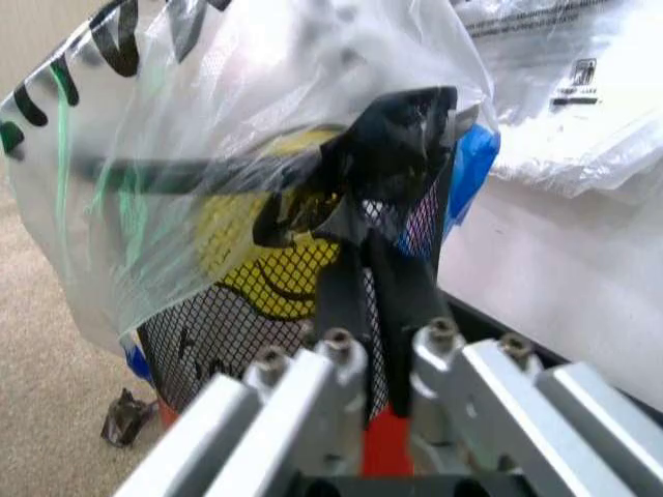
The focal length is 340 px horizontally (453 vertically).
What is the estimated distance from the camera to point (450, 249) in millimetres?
447

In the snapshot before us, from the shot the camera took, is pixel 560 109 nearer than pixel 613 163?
No

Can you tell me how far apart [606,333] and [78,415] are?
1.878 ft

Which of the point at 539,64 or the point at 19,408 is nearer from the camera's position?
the point at 539,64

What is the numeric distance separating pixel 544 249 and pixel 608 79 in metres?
0.15

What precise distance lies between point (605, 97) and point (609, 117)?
1.4 centimetres

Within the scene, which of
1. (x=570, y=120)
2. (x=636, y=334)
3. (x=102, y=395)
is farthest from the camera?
(x=102, y=395)

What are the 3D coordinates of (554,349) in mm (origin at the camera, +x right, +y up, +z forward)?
(246, -80, 362)

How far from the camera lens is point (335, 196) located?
4.90 inches

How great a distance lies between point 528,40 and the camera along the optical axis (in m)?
0.28

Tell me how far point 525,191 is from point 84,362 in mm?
577

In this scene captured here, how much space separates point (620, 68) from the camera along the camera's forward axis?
223 millimetres

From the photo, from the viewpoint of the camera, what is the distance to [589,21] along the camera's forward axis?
23.9cm

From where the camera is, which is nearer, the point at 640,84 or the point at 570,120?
the point at 640,84

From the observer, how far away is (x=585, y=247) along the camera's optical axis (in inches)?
12.54

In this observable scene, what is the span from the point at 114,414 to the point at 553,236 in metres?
0.50

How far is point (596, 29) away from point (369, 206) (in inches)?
9.10

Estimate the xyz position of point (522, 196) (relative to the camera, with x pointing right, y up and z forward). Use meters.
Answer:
(0.207, 0.043, 0.355)

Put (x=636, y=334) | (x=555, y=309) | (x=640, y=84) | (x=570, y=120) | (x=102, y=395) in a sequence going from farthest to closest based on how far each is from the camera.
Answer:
1. (x=102, y=395)
2. (x=555, y=309)
3. (x=636, y=334)
4. (x=570, y=120)
5. (x=640, y=84)

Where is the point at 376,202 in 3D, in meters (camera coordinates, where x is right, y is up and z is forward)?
(0.018, 0.014, 0.129)

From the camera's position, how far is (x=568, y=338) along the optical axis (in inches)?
13.72

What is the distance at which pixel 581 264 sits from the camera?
0.32 metres

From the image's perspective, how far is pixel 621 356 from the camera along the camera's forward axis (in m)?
0.31
